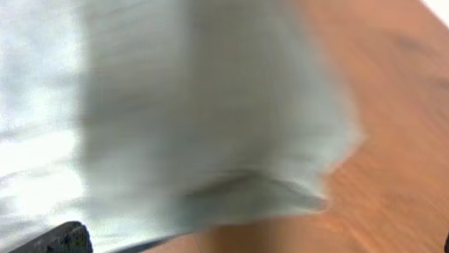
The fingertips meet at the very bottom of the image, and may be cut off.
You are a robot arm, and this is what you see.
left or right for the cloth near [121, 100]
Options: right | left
left
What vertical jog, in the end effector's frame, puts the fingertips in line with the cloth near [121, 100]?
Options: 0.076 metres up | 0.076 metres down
0.076 metres down
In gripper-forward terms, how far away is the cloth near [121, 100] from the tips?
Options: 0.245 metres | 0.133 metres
0.245 metres
